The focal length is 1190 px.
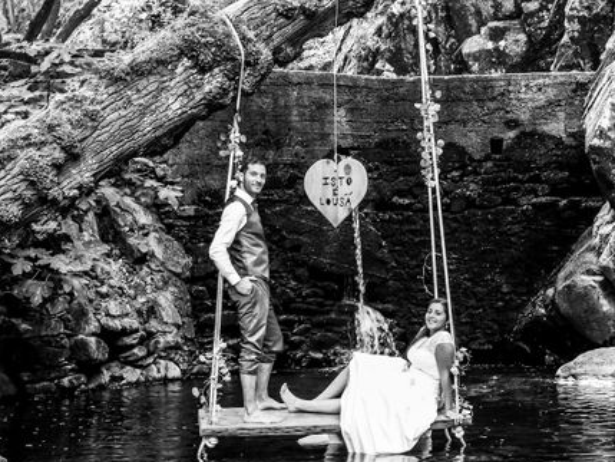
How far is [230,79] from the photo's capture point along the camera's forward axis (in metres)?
7.04

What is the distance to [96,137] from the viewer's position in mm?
6830

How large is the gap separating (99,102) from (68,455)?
2470 millimetres

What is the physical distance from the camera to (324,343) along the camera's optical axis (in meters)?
15.0

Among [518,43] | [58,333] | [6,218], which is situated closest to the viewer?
[6,218]

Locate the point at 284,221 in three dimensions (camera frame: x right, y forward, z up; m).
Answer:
(-0.29, 14.94, 0.12)

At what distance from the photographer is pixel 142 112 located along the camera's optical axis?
22.5 ft

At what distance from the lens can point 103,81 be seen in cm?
689

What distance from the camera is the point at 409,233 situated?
592 inches

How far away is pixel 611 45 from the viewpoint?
13973 mm

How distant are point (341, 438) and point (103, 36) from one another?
1214cm

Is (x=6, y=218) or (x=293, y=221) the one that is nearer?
(x=6, y=218)

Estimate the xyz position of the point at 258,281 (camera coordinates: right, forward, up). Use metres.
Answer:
(-0.31, 7.65, -0.33)

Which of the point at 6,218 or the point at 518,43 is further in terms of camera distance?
the point at 518,43

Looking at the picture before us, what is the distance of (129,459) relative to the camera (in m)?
7.64

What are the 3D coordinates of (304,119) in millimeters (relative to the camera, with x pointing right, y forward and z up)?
(-35, 14817, 1383)

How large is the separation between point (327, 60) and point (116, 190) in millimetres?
10301

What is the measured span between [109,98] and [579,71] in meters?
9.82

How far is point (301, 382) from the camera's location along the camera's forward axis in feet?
41.6

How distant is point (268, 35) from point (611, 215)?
725 centimetres

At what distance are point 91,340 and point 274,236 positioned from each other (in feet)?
11.1

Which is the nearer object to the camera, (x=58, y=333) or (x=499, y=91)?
(x=58, y=333)

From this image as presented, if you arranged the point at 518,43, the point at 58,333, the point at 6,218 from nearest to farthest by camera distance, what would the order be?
the point at 6,218 → the point at 58,333 → the point at 518,43
